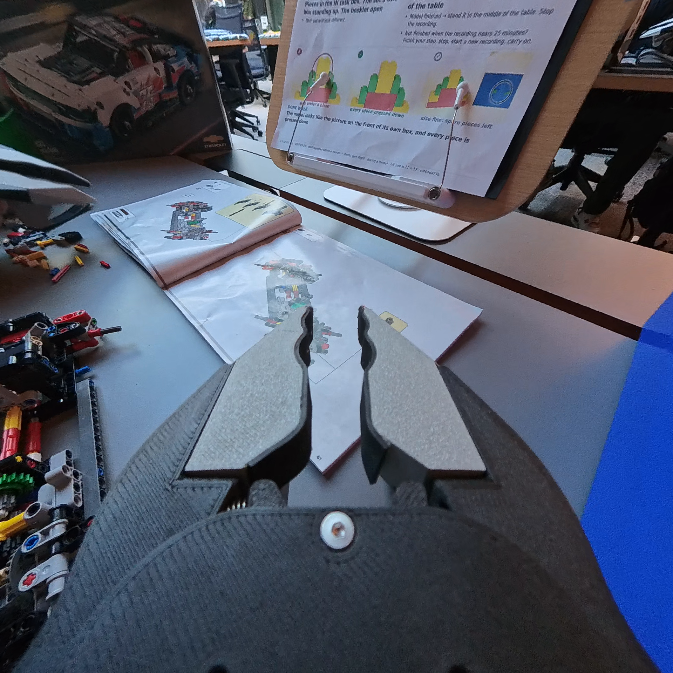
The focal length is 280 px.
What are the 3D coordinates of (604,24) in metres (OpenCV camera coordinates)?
(0.192, -0.224, 0.203)

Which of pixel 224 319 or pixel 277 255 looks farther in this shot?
pixel 277 255

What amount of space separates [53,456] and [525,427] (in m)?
0.30

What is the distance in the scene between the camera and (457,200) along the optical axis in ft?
0.90

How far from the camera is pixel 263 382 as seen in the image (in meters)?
0.09

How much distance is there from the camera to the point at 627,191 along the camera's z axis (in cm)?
197.1

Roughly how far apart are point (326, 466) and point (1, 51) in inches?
33.32

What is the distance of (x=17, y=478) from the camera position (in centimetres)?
15.1

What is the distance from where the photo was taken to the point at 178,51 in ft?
1.71

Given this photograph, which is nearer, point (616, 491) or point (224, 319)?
point (616, 491)

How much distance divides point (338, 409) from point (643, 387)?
0.18 meters

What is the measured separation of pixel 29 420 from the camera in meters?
0.20

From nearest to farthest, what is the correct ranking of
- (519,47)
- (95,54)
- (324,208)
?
1. (519,47)
2. (324,208)
3. (95,54)

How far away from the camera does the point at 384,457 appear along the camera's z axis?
7.0cm

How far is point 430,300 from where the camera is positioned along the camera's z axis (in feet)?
0.88

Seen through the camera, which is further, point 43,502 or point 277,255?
point 277,255

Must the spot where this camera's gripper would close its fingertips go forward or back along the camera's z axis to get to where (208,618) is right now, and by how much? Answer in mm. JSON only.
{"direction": "back", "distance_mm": 113}

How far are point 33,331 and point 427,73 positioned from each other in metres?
0.40

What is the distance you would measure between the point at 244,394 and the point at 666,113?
1636mm

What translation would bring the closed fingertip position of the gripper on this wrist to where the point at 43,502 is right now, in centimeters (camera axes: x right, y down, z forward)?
(-15.0, 9.9, -0.8)

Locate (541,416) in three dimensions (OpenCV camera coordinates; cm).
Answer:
(14.0, 5.5, 19.3)

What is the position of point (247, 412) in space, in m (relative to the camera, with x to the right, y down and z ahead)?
(-0.024, 0.021, 0.077)

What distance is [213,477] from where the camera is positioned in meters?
0.06

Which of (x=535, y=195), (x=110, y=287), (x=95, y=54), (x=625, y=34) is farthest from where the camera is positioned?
(x=535, y=195)

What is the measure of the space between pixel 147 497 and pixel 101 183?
0.69 m

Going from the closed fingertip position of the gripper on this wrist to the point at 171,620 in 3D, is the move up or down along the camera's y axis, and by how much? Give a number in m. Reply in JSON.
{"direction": "down", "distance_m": 0.054}

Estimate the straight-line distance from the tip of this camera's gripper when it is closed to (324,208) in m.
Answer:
0.33
